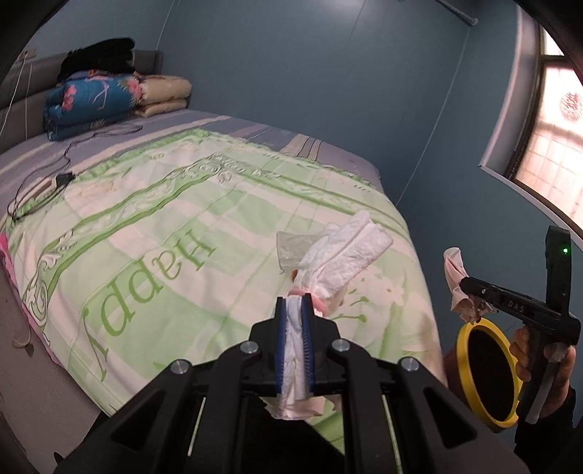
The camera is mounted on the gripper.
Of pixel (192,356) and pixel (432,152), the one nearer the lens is pixel (192,356).
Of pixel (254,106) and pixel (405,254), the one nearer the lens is pixel (405,254).
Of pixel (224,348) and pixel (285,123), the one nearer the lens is pixel (224,348).
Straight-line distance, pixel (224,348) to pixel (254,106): 73.7 in.
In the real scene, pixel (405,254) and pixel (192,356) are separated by 19.0 in, point to point.
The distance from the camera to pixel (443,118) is 47.0 in.
